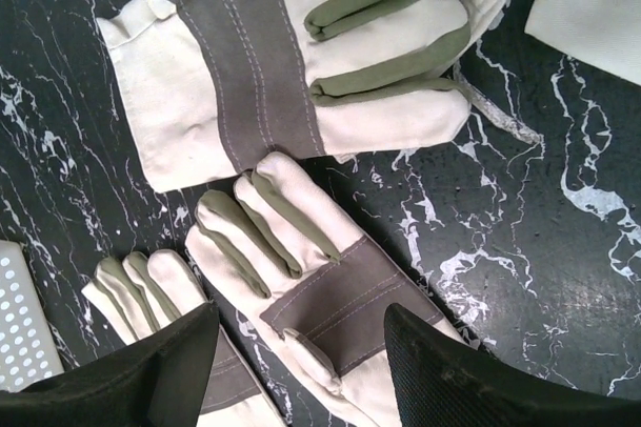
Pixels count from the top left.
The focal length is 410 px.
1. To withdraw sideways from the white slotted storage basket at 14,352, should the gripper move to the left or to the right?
Right.
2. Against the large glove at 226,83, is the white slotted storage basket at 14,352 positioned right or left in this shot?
Left.
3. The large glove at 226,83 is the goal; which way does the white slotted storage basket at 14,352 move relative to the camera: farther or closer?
Closer.
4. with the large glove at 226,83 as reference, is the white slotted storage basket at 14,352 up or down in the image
Down.
